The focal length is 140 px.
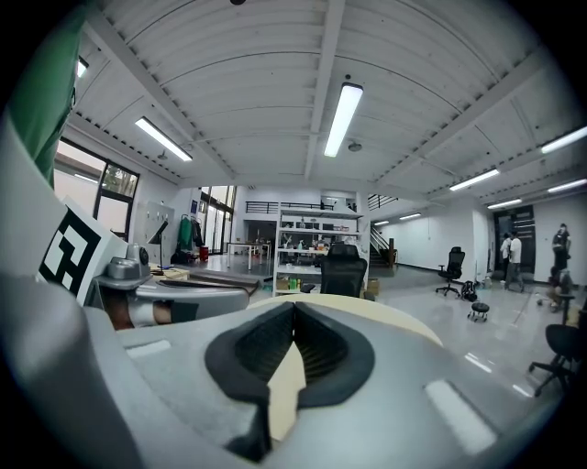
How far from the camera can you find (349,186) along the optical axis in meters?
3.256

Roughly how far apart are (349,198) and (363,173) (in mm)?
2215

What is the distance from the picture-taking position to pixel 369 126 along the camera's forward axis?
156.5 cm

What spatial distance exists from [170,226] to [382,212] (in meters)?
6.931

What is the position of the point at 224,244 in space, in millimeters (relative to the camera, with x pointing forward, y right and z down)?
(5192, -2840, 389)

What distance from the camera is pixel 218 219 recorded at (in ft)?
16.517

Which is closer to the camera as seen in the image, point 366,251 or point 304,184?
point 366,251

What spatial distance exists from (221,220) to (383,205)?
252.63 inches

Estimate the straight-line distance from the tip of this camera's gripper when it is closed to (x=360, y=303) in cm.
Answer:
96.1

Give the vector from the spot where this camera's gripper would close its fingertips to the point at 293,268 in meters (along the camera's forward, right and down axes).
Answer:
(2.684, -0.012, 0.657)

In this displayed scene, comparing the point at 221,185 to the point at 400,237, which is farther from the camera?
the point at 400,237

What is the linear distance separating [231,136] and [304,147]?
4.100 ft

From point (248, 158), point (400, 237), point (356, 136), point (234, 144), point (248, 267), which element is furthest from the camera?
point (400, 237)

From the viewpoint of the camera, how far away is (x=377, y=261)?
4.921 meters

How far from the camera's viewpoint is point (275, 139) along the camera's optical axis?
2.071 m

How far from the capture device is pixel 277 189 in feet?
17.150

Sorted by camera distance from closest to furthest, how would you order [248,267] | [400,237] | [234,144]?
[234,144] → [248,267] → [400,237]

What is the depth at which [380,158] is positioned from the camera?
228.2 centimetres

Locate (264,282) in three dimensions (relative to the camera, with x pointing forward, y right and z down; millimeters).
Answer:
(3190, -730, 1165)

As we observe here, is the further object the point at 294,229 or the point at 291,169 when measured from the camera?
the point at 291,169

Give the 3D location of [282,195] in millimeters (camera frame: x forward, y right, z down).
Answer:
(5224, -462, -1513)

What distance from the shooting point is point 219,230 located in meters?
5.071

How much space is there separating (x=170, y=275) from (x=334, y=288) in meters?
1.672

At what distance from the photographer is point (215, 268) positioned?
139.00 inches

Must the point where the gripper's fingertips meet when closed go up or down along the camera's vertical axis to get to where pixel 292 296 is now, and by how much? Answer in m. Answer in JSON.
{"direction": "down", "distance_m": 0.400}

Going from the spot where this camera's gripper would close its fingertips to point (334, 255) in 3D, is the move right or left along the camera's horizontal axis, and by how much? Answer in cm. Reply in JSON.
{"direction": "right", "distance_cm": 44.1}

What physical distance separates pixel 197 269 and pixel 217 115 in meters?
3.495
